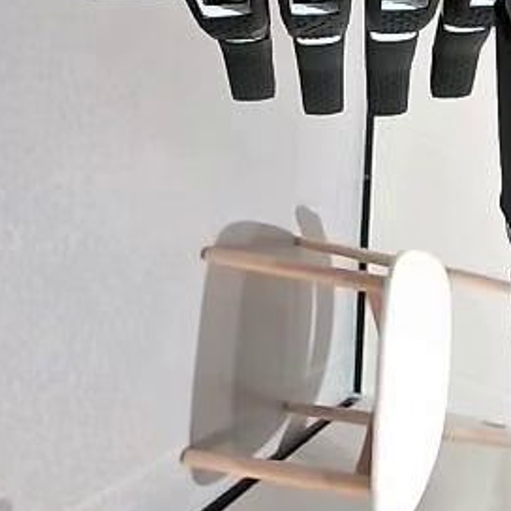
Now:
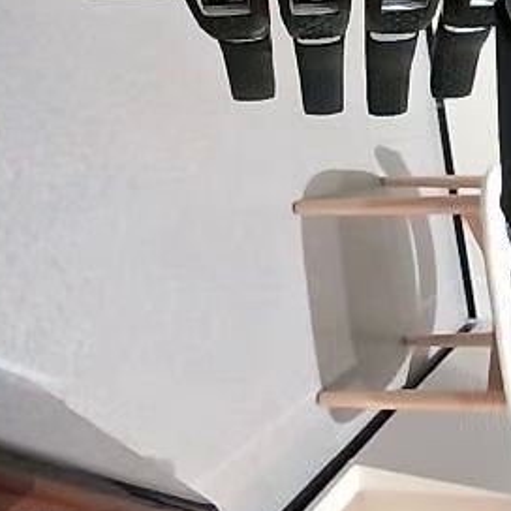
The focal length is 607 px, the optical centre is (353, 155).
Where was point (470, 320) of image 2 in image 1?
[354, 394]
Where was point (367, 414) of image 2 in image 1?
[229, 479]
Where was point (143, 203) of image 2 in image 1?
[46, 222]
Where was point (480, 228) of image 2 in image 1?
[380, 309]
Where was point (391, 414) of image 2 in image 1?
[254, 483]
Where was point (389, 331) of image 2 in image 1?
[272, 395]
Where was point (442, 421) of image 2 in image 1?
[305, 498]
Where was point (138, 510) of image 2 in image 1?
out of view
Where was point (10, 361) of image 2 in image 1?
out of view
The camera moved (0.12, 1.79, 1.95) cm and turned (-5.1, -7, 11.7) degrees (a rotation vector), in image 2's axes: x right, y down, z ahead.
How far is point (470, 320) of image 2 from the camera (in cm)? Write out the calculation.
In image 1: (354, 394)
Lens distortion: small
With the camera's turn undone = (354, 394) rotated by (5.1, 7, -11.7) degrees = (469, 324)
Disparity in y = 324 − 320 = 4 px, too small to triangulate
Depth by eye ≈ 160.5 cm
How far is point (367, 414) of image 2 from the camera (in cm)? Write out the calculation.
In image 1: (229, 479)
Lens distortion: small
With the camera's turn undone = (229, 479) rotated by (5.1, 7, -11.7) degrees = (367, 420)
Disparity in y = 420 − 414 = 6 px, too small to triangulate
Depth by eye ≈ 117.0 cm
